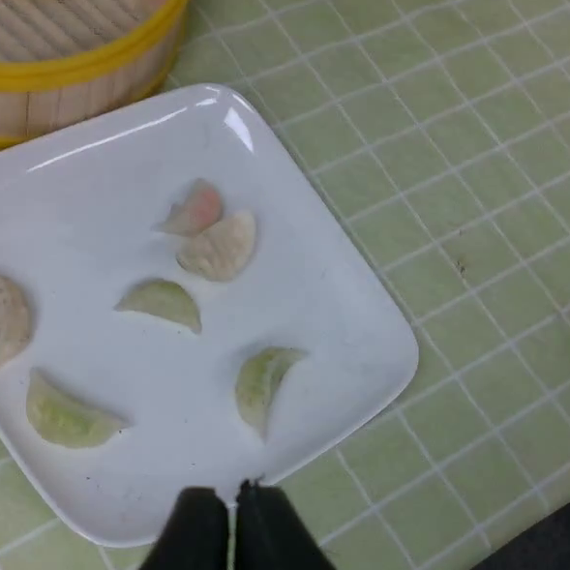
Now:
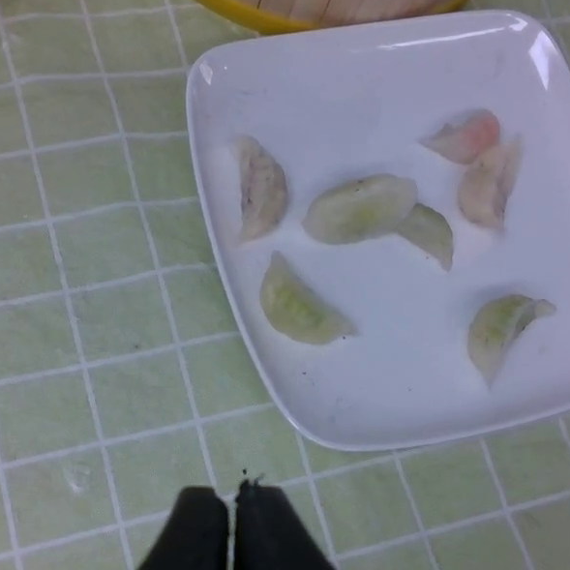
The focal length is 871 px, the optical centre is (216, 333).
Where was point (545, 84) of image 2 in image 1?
[249, 146]
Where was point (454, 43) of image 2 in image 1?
[160, 124]
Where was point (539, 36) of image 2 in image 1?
[233, 103]
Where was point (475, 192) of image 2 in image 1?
[211, 258]
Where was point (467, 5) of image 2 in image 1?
[166, 83]
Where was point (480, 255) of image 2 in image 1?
[228, 315]
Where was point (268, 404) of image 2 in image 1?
[56, 520]
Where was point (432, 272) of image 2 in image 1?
[187, 342]
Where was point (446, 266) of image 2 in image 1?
[198, 332]
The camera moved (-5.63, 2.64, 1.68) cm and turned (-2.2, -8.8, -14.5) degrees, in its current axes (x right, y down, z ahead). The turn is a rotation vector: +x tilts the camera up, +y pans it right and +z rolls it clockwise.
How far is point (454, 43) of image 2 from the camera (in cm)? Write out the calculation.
Match in image 1: (160, 124)
Lens distortion: small
Without the rotation = (160, 124) rotated by (2.2, 8.8, 14.5) degrees = (352, 97)
Disparity in x = 352 - 454 = -102 px
Pixels from centre = 352 - 216 = 136 px
Depth = (focal length · move right - pixels from centre · move ahead) / disparity = (871 · (-5.63) - 136 · 1.68) / (-102) = (-4903.73 - 228.48) / (-102) = -5132.21 / (-102) = 50.3 cm
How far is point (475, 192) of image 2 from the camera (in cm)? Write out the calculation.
Match in image 1: (211, 258)
Lens distortion: small
Without the rotation = (211, 258) rotated by (2.2, 8.8, 14.5) degrees = (368, 242)
Disparity in x = 368 - 475 = -107 px
Pixels from centre = 368 - 216 = 152 px
Depth = (focal length · move right - pixels from centre · move ahead) / disparity = (871 · (-5.63) - 152 · 1.68) / (-107) = (-4903.73 - 255.36) / (-107) = -5159.09 / (-107) = 48.2 cm
